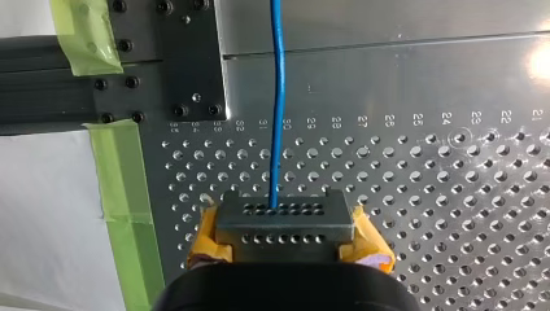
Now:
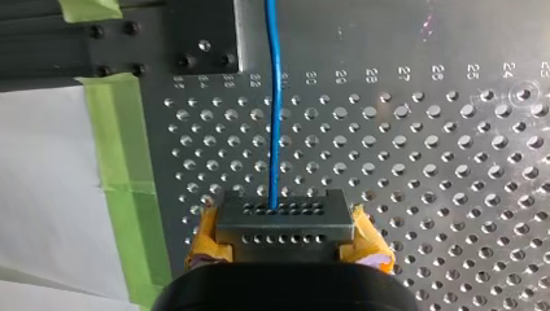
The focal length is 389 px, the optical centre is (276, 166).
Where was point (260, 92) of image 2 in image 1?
[244, 136]
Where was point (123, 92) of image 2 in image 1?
[124, 136]
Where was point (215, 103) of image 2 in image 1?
[206, 144]
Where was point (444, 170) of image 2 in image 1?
[400, 199]
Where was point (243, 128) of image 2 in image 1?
[230, 166]
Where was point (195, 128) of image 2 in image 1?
[188, 166]
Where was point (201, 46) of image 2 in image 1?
[194, 98]
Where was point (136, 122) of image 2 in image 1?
[136, 161]
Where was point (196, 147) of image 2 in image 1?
[190, 182]
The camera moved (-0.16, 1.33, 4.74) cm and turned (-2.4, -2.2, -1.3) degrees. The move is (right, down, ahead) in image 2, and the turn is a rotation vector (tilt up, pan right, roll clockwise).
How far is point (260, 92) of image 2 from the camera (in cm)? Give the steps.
In image 1: (244, 136)
Lens distortion: small
Without the rotation = (244, 136) rotated by (2.4, 2.2, 1.3) degrees = (260, 119)
Disparity in y = 119 − 92 = 27 px
Pixels from centre = 119 − 166 = -47 px
Depth = (focal length × move down − pixels from centre × move ahead) ÷ disparity = (389 × 1.33 − (-47) × 4.74) ÷ 27 = (517.37 − (-222.78)) ÷ 27 = 740.15 ÷ 27 = 27.4 cm
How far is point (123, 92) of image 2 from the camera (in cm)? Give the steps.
In image 1: (124, 136)
Lens distortion: small
Without the rotation = (124, 136) rotated by (2.4, 2.2, 1.3) degrees = (141, 117)
Disparity in y = 117 − 92 = 25 px
Pixels from centre = 117 − 166 = -49 px
Depth = (focal length × move down − pixels from centre × move ahead) ÷ disparity = (389 × 1.33 − (-49) × 4.74) ÷ 25 = (517.37 − (-232.26)) ÷ 25 = 749.63 ÷ 25 = 30.0 cm
